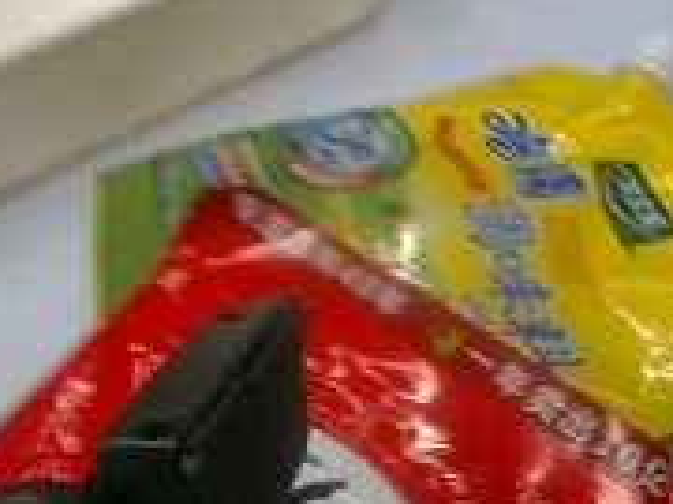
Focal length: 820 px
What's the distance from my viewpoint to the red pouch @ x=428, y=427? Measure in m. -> 0.183 m
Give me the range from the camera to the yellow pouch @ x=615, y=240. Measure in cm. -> 22.7 cm
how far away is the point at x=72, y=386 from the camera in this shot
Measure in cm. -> 21.0 cm
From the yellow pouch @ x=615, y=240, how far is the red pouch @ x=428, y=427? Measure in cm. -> 8.6 cm
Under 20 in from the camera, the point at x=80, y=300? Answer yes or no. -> yes
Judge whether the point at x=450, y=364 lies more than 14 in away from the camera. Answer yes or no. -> no
